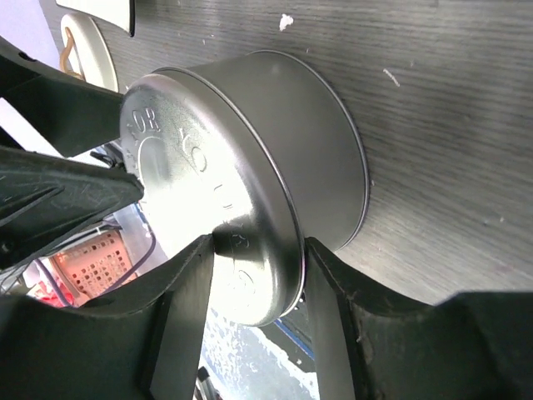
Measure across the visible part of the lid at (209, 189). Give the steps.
Real size ≈ 12.6 cm
Endpoints: (151, 74), (274, 319)
Size in pixels = √((274 − 151)² + (319 − 74)²) = 274 px
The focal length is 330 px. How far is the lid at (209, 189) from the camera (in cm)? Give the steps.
Depth = focal length × real size / size in pixels = 330 × 12.6 / 274 = 15.2 cm
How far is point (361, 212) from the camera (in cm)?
16.9
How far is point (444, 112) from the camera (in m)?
0.124
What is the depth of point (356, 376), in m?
0.069
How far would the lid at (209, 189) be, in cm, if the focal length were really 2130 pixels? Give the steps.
Depth = focal length × real size / size in pixels = 2130 × 12.6 / 274 = 97.9 cm
